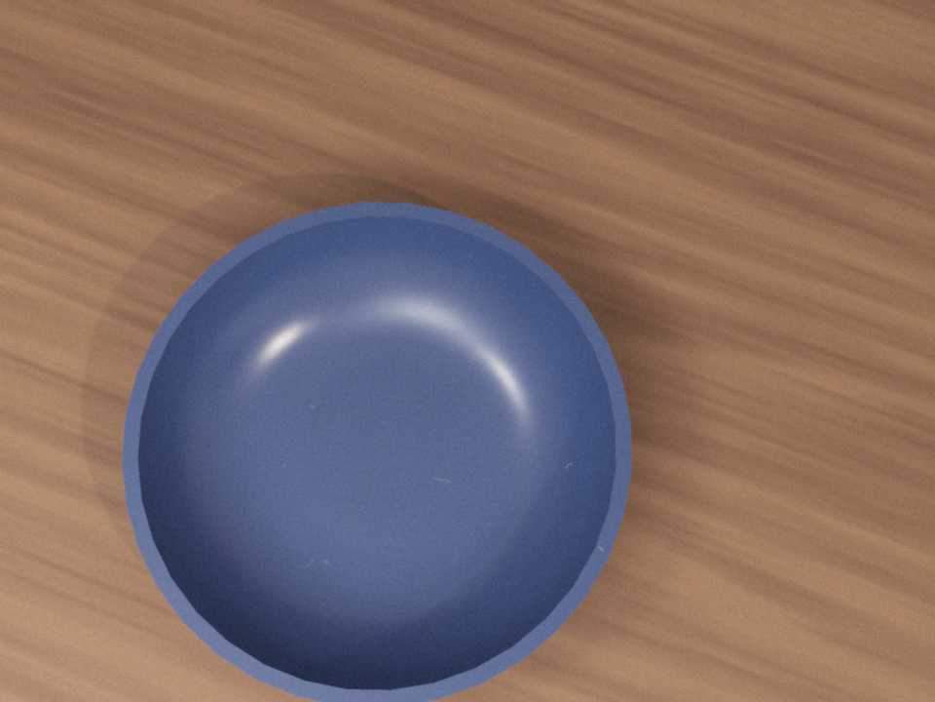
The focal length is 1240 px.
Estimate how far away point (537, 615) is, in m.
0.233
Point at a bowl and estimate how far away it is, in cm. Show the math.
Location: (377, 453)
Edge pixels: (123, 451), (630, 451)
Size in pixels = 630 − 123 = 507 px
Actual size ≈ 9.7 cm
Depth = focal length × actual size ÷ size in pixels = 1240 × 9.7 ÷ 507 = 23.7 cm
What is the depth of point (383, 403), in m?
0.258
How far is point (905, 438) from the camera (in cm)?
26.0
